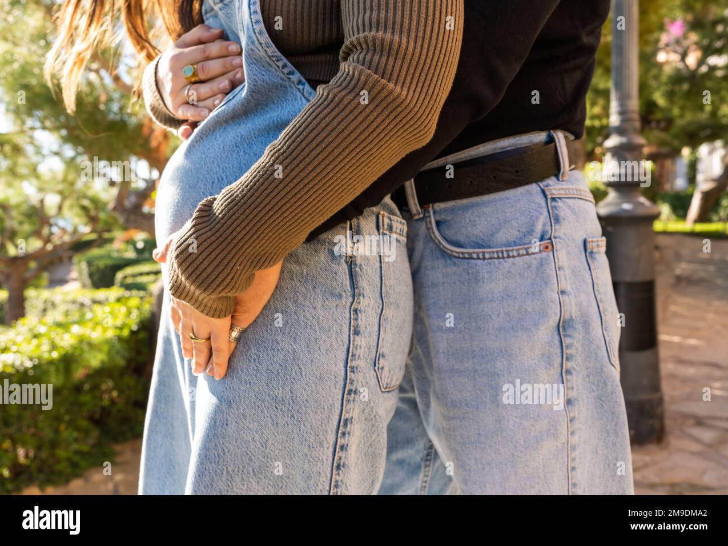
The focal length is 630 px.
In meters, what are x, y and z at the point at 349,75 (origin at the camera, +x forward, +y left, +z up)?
(0.84, 0.02, 0.26)

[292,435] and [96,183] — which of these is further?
[96,183]

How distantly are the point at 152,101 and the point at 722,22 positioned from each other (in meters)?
15.3

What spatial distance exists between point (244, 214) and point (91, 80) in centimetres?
468

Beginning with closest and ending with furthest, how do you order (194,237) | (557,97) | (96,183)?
(194,237)
(557,97)
(96,183)

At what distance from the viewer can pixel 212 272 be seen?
2.89 ft

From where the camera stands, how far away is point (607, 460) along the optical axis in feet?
3.50

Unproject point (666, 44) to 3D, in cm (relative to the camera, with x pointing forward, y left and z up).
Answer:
(1476, -712, 538)

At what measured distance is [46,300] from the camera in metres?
12.4

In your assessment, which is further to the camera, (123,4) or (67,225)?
(67,225)

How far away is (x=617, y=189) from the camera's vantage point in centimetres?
377

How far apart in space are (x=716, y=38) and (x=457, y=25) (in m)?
15.3

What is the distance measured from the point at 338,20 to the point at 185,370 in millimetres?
624

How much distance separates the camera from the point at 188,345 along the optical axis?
1.03 meters

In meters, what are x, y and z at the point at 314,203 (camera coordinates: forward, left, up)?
(0.87, 0.07, 0.10)

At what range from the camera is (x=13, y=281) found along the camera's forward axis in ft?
30.2

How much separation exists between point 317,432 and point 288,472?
76mm

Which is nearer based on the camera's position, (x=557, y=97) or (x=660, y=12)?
(x=557, y=97)

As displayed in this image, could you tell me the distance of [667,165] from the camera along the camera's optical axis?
32167mm

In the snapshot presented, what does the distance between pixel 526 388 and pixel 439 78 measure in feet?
1.67

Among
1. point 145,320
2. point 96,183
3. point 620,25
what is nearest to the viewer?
point 620,25

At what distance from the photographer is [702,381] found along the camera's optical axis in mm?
5242

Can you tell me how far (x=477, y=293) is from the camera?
3.43ft
